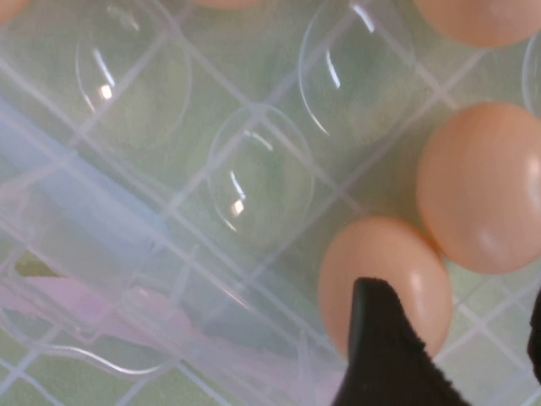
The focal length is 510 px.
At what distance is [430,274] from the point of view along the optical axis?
6.26 inches

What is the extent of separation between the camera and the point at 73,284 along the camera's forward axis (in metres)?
0.205

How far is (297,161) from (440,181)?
0.053 metres

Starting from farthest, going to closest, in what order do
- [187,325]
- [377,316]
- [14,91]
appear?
[187,325] → [14,91] → [377,316]

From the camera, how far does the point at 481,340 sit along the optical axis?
0.680 ft

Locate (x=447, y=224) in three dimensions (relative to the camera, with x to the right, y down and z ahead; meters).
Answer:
(0.052, 0.005, 0.154)

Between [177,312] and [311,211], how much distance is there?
2.68 inches

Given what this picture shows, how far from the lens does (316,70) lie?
17.5cm

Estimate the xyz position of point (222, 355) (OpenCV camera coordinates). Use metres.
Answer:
(-0.020, 0.060, 0.211)

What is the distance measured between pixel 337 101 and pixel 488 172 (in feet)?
0.189

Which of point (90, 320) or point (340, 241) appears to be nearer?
point (340, 241)

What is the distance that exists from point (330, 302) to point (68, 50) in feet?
0.403

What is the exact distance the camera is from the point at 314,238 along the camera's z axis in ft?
0.632

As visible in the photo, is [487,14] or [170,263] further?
[170,263]

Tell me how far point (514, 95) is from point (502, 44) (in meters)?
0.035

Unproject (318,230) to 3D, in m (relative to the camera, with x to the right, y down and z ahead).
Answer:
(0.017, 0.008, 0.192)

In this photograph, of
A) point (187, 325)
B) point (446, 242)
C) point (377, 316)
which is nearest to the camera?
point (377, 316)

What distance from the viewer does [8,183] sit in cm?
19.7

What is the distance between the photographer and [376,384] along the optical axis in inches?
2.72

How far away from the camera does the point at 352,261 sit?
0.164m

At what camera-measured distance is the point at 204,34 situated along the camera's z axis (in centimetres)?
17.4

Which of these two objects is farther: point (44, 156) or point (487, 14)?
point (44, 156)

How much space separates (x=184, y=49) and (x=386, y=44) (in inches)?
2.67
